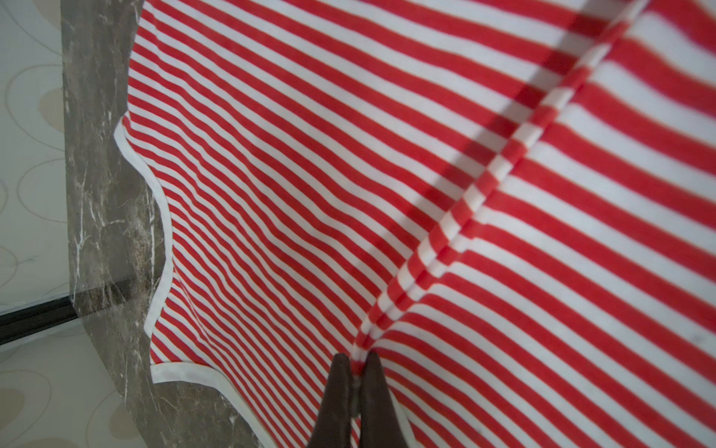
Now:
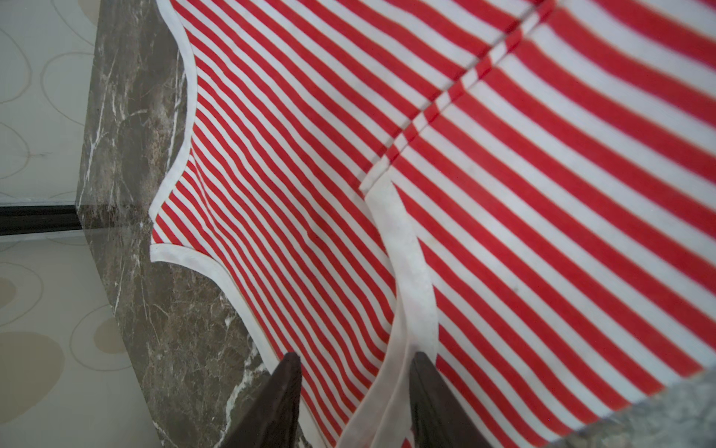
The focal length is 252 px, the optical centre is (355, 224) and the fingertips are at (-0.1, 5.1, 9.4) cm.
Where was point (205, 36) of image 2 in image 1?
[169, 169]
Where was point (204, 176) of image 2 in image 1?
[190, 294]
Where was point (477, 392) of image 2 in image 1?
out of view
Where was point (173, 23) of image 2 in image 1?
[134, 159]
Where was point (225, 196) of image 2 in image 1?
[213, 313]
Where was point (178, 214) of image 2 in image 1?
[171, 330]
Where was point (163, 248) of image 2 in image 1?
[163, 368]
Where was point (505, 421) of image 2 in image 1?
out of view
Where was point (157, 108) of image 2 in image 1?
[133, 220]
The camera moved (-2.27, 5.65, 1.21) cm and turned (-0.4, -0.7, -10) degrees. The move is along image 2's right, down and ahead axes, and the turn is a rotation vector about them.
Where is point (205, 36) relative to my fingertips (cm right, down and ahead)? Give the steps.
In image 1: (169, 169)
Lens distortion: small, but non-square pixels can throw off triangulation
Depth ≈ 16.4 cm
Right of the camera ≈ -9.8 cm
Down from the camera ≈ -11.5 cm
Offset = (right, down, depth) - fingertips = (-9.8, -11.5, 16.4) - (-0.1, 5.1, 9.4) = (-9.7, -16.6, 7.0) cm
Would closing now pinch that exact spot? no
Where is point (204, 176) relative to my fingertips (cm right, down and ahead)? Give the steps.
In image 1: (190, 294)
Lens distortion: small, but non-square pixels can throw off triangulation
Depth ≈ 18.3 cm
Right of the camera ≈ -11.0 cm
Down from the camera ≈ -3.3 cm
Offset = (right, down, depth) - fingertips = (-11.0, -3.3, 18.3) - (-0.1, 5.1, 9.4) = (-10.9, -8.4, 8.9) cm
Would closing now pinch that exact spot? no
